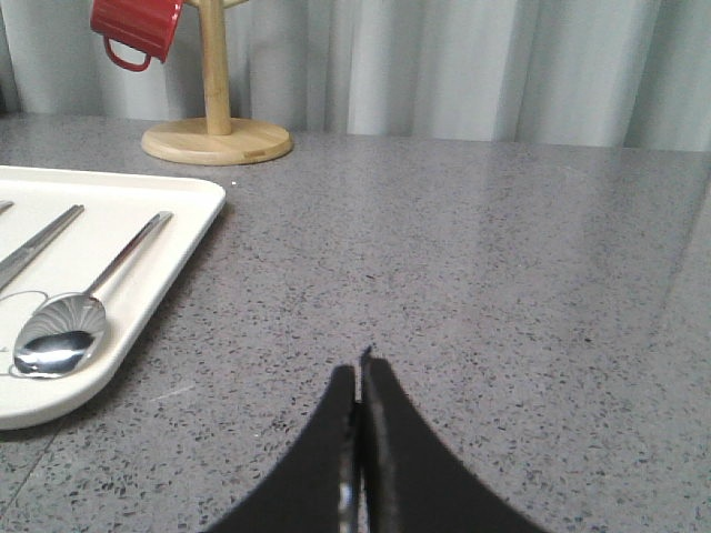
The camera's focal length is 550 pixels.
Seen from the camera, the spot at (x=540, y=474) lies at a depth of 20.7 centimeters.
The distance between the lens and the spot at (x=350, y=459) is 7.9 centimeters.
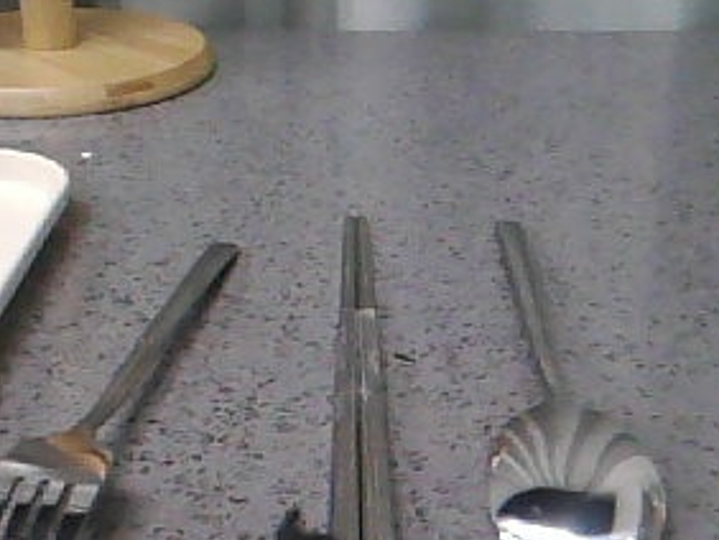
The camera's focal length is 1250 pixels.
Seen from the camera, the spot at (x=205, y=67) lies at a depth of 56.2 centimeters.
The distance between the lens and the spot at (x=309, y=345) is 34.2 centimeters.
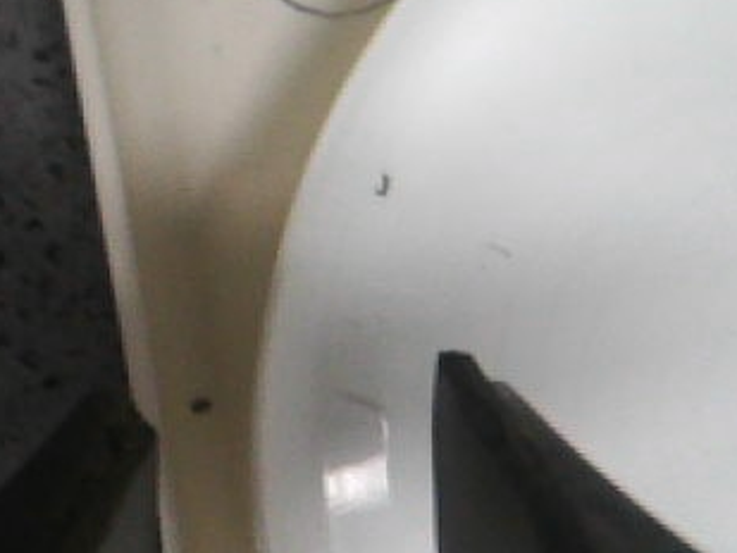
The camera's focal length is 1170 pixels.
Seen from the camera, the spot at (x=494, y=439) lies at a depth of 11.6 centimeters.
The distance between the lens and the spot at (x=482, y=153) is 17.4 centimeters.
